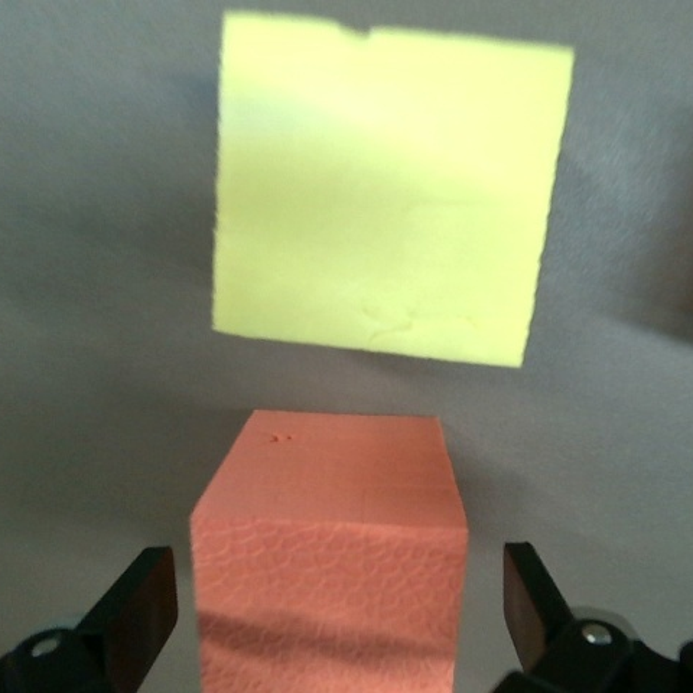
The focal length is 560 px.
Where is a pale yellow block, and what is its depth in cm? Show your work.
Position in the image: (384, 181)
Opposite edges: (220, 171), (547, 208)
Size in the image = sqrt((547 - 220)^2 + (208 - 171)^2) = 329 px
Physical size: about 6.1 cm
Distance = focal length * physical size / size in the image = 560 * 6.1 / 329 = 10.4 cm
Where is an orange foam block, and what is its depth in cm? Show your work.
Position in the image: (331, 526)
Opposite edges: (194, 552), (465, 552)
Size in the image = 465 - 194 = 271 px
Physical size: about 5.8 cm
Distance = focal length * physical size / size in the image = 560 * 5.8 / 271 = 12.0 cm
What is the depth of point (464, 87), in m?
0.098
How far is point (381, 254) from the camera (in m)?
0.105
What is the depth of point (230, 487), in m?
0.131
